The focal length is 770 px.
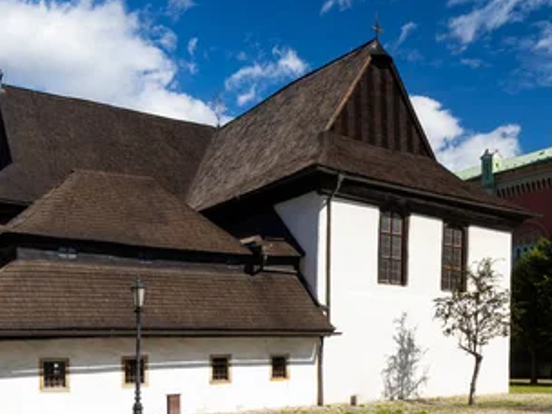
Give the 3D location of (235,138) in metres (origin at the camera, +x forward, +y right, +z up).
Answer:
(33.81, -1.79, 3.02)

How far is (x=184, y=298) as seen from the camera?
71.5ft

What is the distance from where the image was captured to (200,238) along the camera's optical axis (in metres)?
24.0

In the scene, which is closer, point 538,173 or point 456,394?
point 456,394

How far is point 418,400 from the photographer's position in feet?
85.2

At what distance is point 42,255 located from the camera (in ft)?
68.2

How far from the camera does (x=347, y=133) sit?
1091 inches

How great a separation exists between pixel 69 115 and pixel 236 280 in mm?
12194

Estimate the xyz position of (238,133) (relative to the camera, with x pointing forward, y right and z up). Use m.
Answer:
(34.07, -1.65, 3.28)

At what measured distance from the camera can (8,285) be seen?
19.3 metres

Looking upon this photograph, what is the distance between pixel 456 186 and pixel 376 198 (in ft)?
15.2

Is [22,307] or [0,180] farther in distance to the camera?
[0,180]

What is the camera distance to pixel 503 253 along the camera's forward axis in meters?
29.8

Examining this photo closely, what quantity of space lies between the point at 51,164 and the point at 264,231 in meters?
8.59

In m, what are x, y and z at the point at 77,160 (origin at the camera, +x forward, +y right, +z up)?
(29.84, -7.62, 1.80)

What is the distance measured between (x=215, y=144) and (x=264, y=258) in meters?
12.6

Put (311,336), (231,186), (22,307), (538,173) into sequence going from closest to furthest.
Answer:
(22,307), (311,336), (231,186), (538,173)

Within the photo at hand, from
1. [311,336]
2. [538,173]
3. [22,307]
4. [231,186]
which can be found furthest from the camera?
[538,173]

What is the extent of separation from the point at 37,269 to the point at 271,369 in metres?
7.47

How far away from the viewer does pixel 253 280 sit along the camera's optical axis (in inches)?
944

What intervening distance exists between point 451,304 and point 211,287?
28.1 ft

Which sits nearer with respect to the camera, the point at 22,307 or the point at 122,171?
the point at 22,307

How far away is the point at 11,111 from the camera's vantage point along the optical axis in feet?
98.2
